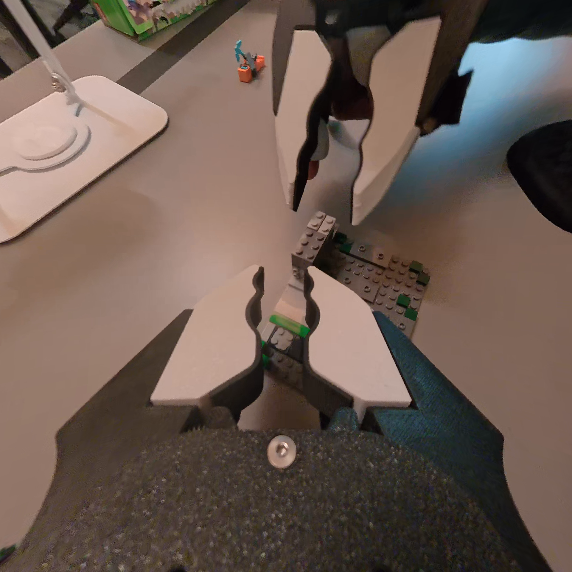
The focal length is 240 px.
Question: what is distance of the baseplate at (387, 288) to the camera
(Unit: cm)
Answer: 19.5

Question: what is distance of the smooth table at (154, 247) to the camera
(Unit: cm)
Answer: 21.7

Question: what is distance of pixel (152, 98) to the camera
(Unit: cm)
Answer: 30.0

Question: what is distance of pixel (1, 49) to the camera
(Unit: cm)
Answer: 167.8

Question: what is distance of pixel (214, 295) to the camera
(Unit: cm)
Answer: 10.1

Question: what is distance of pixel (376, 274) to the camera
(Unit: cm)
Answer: 19.9

